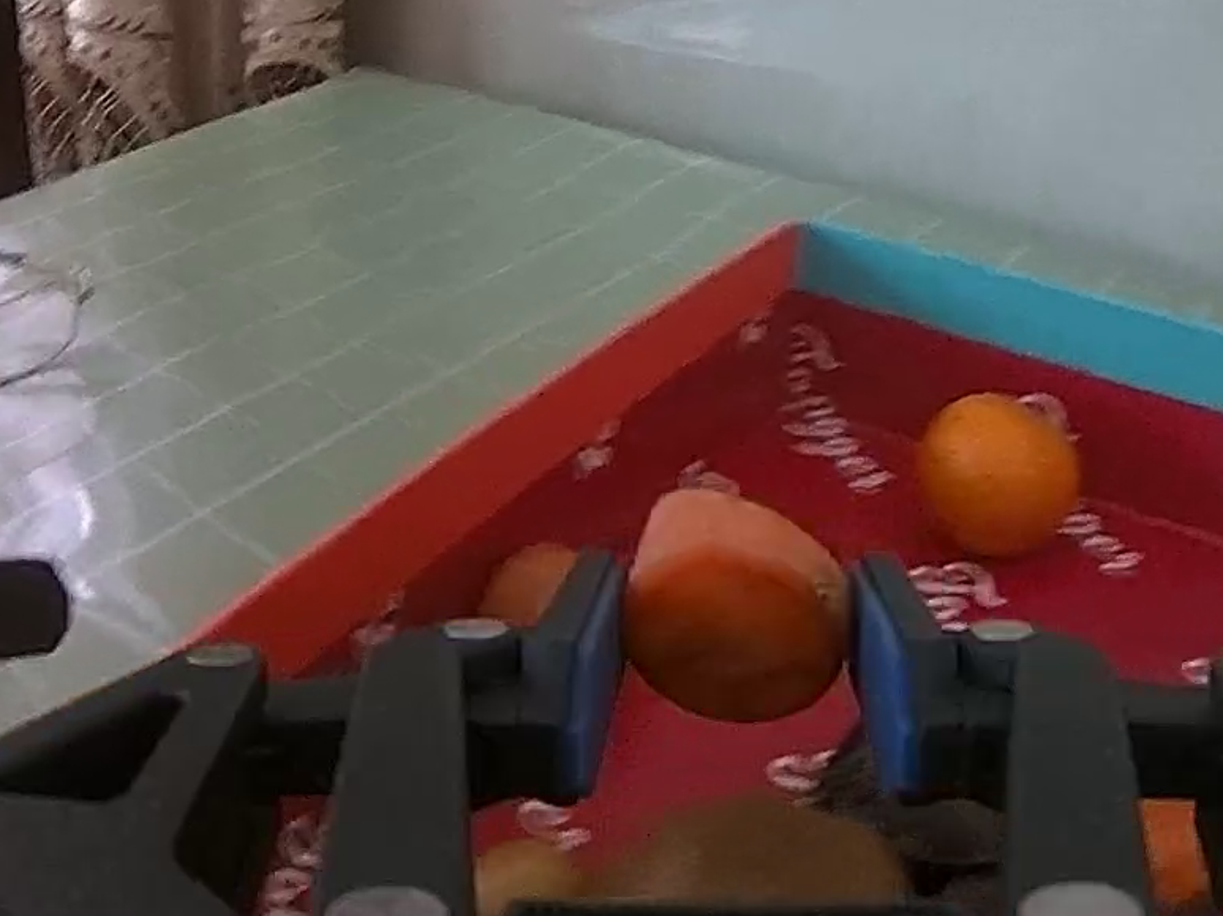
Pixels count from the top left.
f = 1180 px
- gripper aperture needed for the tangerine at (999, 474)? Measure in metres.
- About 0.040 metres across.
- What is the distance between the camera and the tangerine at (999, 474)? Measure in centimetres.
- 26.3 centimetres from the camera.
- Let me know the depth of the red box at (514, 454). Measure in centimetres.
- 22.6 centimetres or so.
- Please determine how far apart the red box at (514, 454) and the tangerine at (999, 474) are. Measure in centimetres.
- I'd say 11.0 centimetres.
